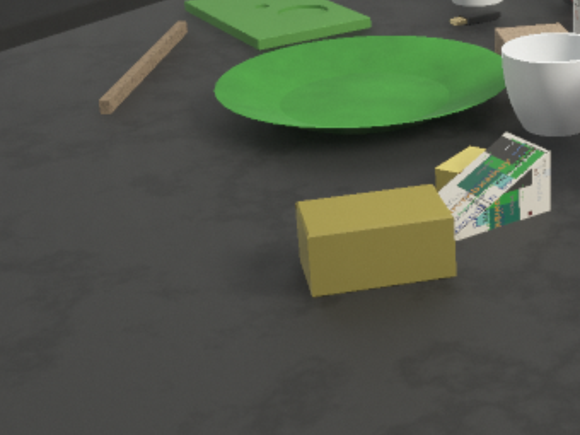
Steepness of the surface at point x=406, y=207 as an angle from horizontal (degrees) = 0
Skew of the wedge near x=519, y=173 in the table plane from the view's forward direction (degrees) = 65
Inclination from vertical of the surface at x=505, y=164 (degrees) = 63
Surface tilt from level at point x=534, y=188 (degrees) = 90
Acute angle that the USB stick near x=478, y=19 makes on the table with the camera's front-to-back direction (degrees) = 67
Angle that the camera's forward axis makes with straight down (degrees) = 66
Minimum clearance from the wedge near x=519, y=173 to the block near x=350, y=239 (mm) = 5
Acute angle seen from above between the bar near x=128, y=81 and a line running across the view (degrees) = 80
